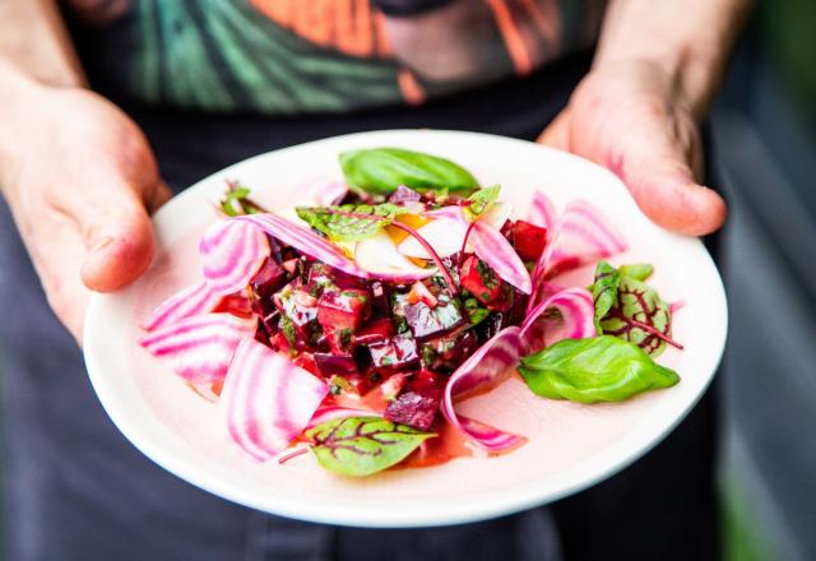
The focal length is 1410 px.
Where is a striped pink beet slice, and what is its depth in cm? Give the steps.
Location: (304, 241)
Opposite edges: (237, 217), (367, 274)
Size in pixels = sqrt((367 - 237)**2 + (274 - 217)**2) = 142 px
Physical size ~ 6.1 cm
Distance from the camera = focal length * physical size / size in pixels = 1410 * 6.1 / 142 = 60.6 cm
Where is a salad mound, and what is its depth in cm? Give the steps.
Location: (404, 313)
Opposite edges: (144, 328), (668, 305)
Size in pixels = sqrt((668 - 144)**2 + (328 - 305)**2) = 525 px
Physical size ~ 22.4 cm
Distance from the camera = focal length * physical size / size in pixels = 1410 * 22.4 / 525 = 60.2 cm
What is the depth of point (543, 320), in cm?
61.7
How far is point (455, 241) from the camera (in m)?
0.608
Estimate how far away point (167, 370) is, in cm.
59.2
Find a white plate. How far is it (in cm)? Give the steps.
Location: (518, 411)
Opposite edges: (89, 370), (722, 339)
Size in pixels = sqrt((722 - 89)**2 + (370 - 339)**2) = 634 px
Physical size ~ 25.5 cm
Distance from the camera = focal length * physical size / size in pixels = 1410 * 25.5 / 634 = 56.7 cm
